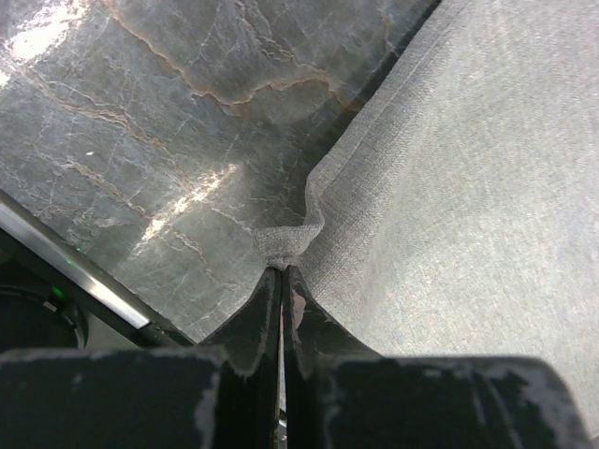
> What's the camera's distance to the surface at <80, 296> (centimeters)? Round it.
20 centimeters
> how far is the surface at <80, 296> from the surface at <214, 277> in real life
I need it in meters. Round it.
0.07 meters
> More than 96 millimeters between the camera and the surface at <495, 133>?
Yes
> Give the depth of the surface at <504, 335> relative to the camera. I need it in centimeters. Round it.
31 centimeters
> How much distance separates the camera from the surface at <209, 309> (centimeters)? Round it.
23 centimeters
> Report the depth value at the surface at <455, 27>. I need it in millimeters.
182 millimeters
